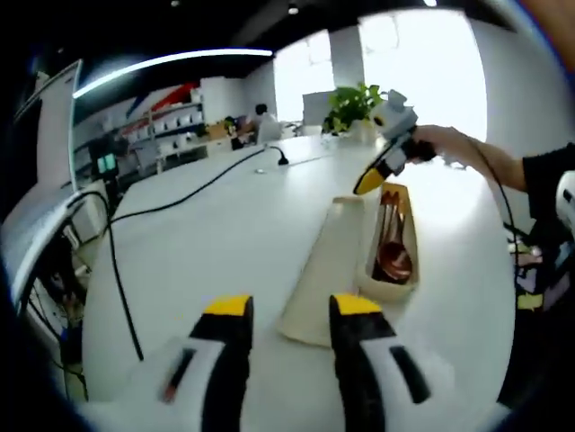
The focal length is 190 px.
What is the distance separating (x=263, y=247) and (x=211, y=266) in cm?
6.5

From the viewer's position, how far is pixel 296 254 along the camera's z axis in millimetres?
203

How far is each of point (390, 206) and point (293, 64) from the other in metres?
4.108

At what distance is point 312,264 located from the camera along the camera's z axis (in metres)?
0.187

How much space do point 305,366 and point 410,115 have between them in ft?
1.094

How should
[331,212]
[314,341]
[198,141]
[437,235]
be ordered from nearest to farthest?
[314,341], [437,235], [331,212], [198,141]

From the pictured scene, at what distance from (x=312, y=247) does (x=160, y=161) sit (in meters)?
3.226

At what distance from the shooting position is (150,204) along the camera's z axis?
38.6 centimetres

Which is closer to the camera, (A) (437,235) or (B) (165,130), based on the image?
(A) (437,235)

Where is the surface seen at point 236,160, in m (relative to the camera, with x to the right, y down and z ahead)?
(-0.227, -0.212, 0.715)

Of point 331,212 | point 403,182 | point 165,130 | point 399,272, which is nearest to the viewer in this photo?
point 399,272

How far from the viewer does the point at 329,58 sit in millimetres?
2416

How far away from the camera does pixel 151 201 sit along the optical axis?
0.412 meters

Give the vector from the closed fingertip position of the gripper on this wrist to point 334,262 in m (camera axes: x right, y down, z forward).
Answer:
(0.045, 0.000, 0.061)

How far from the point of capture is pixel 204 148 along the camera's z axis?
8.413ft

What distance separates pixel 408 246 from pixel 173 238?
32.2cm

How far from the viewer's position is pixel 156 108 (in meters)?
3.177

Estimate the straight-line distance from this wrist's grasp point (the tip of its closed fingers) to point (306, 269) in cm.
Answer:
5.8

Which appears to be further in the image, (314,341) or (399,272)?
(399,272)

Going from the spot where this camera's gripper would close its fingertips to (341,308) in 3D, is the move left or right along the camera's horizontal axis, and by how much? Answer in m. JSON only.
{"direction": "right", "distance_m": 0.029}

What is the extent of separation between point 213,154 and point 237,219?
8.716 feet

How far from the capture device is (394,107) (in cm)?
23.2

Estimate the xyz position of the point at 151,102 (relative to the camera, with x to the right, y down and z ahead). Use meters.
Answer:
(-3.500, -2.742, 3.023)

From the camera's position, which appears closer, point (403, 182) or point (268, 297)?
point (268, 297)

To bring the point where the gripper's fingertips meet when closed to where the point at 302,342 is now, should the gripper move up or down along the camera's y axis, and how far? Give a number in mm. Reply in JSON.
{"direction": "down", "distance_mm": 42}

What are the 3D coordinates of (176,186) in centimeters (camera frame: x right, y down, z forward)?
(-35.7, -8.2, 49.4)

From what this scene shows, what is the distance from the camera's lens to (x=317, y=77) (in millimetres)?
2794
